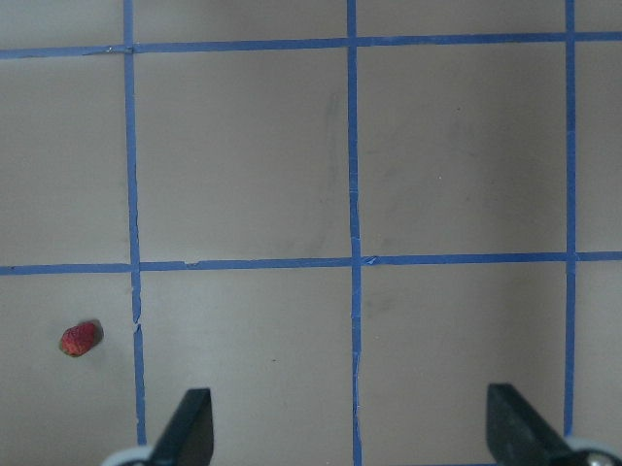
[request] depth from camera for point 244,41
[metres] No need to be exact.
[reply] 0.48 m
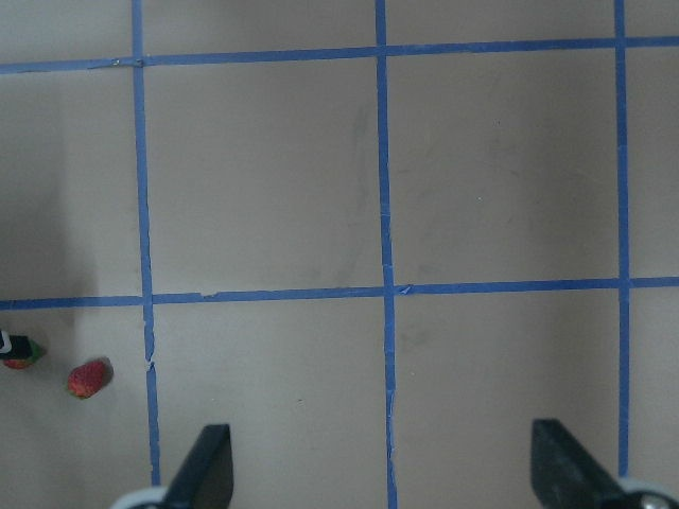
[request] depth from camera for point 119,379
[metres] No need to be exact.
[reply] 0.50 m
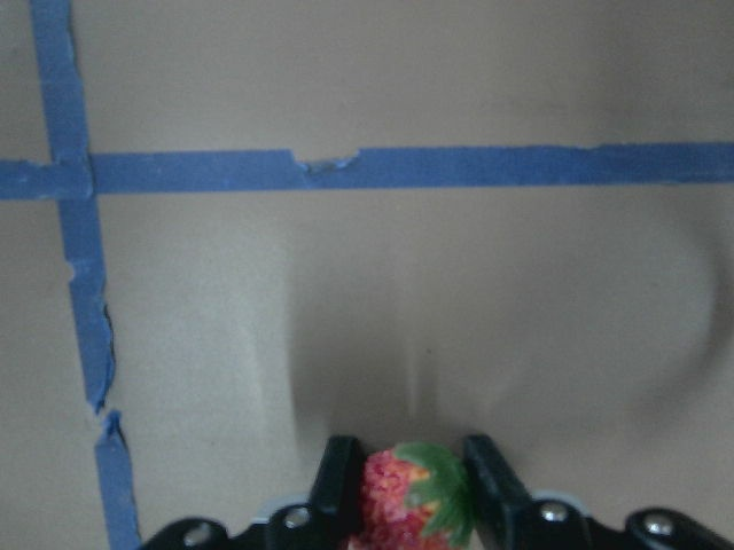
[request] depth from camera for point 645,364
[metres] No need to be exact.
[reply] 0.14 m
